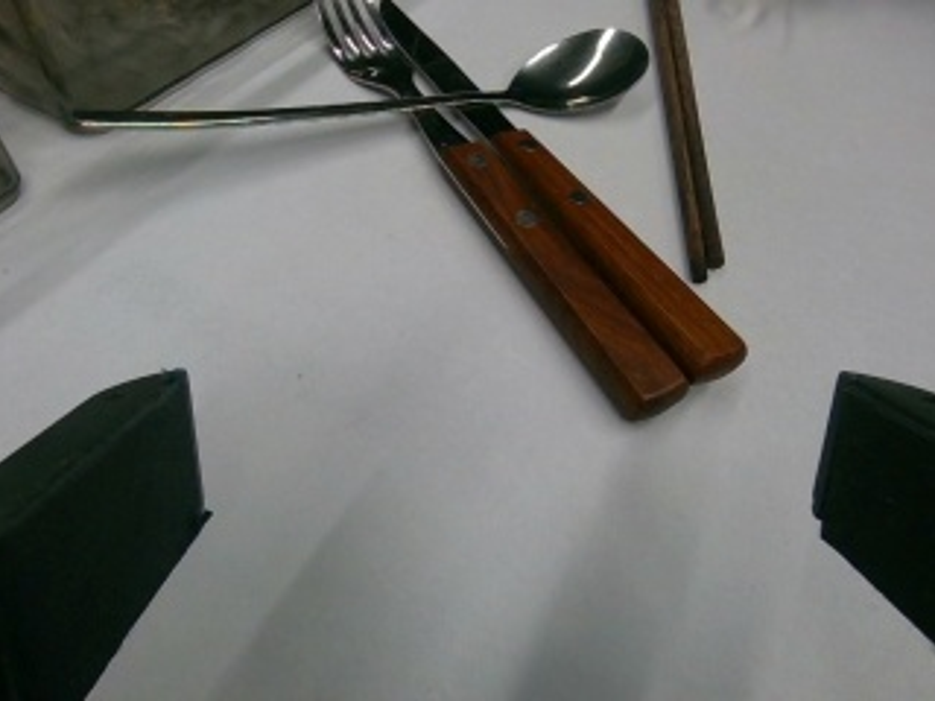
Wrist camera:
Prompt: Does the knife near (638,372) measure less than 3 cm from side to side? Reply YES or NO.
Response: YES

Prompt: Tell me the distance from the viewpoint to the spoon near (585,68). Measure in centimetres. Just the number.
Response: 21.5

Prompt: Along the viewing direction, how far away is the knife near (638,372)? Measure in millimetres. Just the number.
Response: 143

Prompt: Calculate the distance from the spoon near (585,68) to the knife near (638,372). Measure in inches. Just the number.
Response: 4.9

